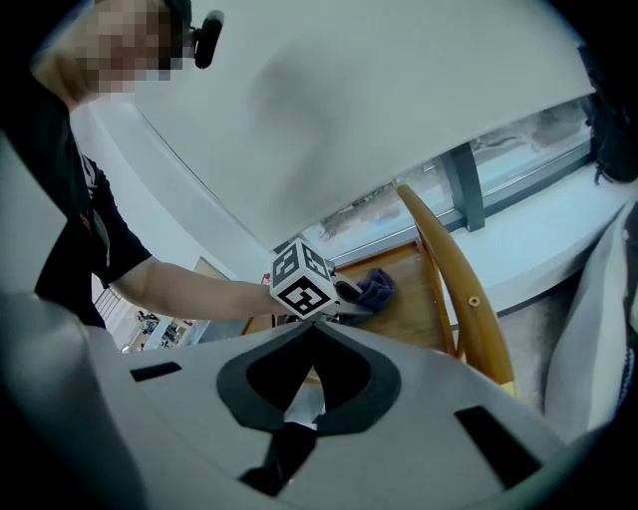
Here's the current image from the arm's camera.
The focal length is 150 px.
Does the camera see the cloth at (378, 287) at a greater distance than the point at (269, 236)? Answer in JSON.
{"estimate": false}
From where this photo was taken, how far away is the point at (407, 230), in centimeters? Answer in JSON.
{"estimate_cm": 66.7}
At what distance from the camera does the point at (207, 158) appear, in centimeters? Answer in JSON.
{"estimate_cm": 51.5}
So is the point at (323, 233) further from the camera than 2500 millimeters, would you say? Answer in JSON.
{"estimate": false}
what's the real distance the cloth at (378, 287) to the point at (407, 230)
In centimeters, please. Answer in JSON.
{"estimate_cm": 53.7}
